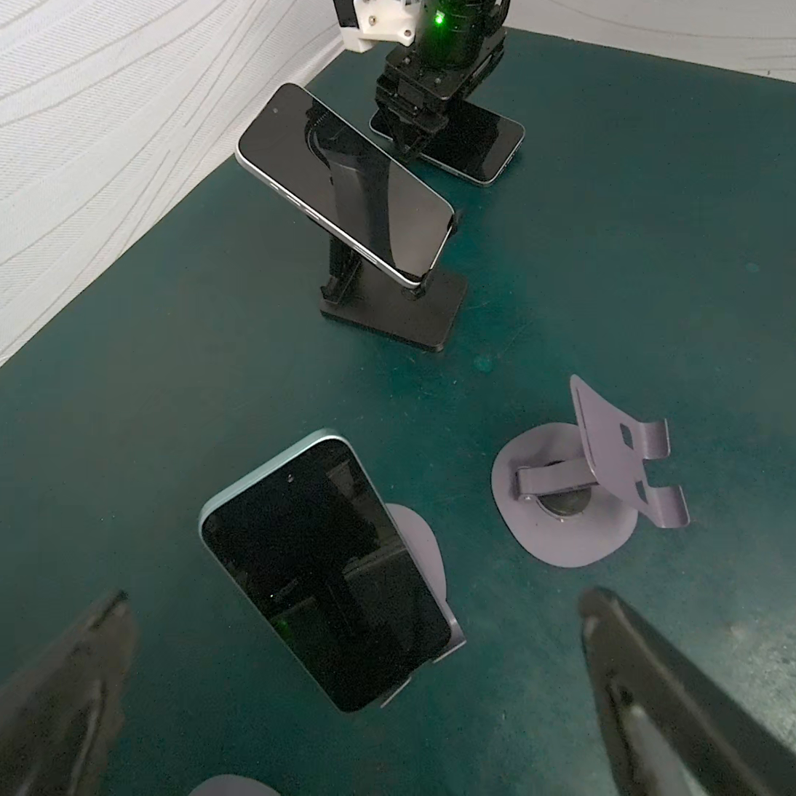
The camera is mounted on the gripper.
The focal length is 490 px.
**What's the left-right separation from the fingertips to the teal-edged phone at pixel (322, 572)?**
0.012 metres to the left.

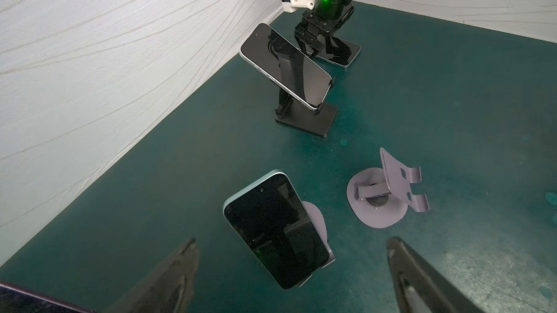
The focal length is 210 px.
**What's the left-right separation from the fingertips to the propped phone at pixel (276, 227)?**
0.014 metres to the left.

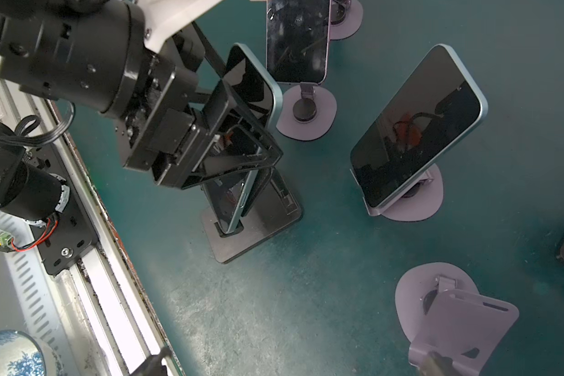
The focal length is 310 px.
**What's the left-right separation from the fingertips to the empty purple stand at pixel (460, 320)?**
0.133 metres to the right.

